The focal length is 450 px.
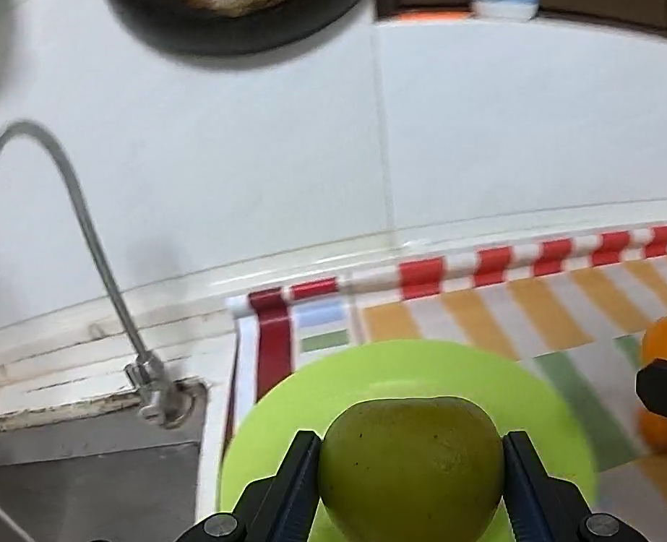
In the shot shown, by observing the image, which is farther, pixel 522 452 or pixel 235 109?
pixel 235 109

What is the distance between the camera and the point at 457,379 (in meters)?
0.292

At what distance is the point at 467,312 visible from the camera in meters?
0.379

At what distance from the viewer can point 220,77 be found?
323 mm

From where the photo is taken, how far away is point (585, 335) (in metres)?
0.323

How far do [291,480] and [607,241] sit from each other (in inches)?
16.70

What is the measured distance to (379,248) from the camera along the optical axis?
410 mm

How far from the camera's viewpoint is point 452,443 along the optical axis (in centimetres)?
9.6

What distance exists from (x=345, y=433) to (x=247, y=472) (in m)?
0.173

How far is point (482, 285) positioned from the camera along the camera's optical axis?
1.340ft

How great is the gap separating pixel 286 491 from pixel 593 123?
0.422m

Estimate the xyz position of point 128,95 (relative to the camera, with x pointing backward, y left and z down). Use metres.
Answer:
(-0.319, 0.173, -0.146)

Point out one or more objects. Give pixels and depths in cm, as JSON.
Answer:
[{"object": "pear", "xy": [412, 480], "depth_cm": 9.1}, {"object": "plate", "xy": [532, 393], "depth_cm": 26.2}]

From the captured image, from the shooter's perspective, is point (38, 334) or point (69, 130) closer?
point (69, 130)

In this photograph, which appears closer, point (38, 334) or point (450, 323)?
point (450, 323)

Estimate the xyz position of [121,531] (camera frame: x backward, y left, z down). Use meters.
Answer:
(-0.258, 0.166, 0.180)

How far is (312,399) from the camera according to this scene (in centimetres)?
30.0

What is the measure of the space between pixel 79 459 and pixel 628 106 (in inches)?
24.24
